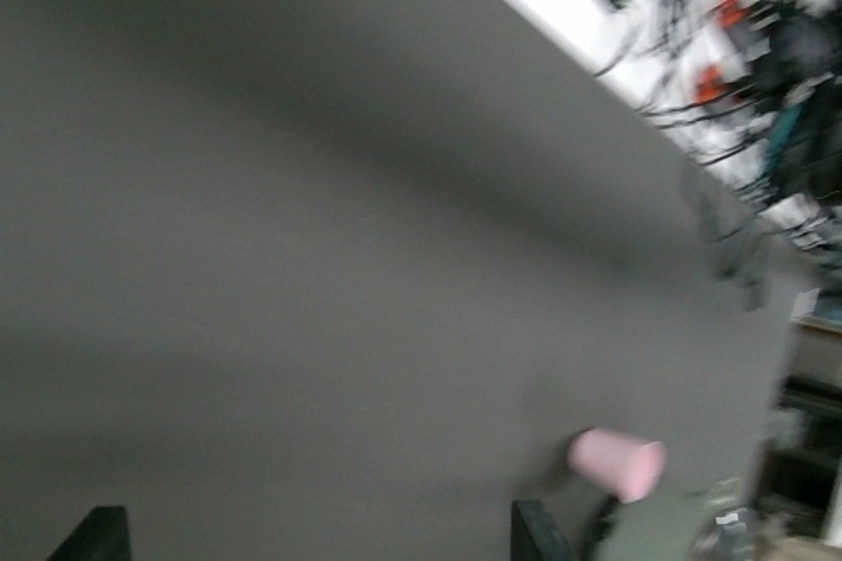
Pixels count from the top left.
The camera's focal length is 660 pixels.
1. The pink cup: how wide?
Approximately 77mm.
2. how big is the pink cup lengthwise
Approximately 113mm.
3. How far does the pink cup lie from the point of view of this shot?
Approximately 811mm.
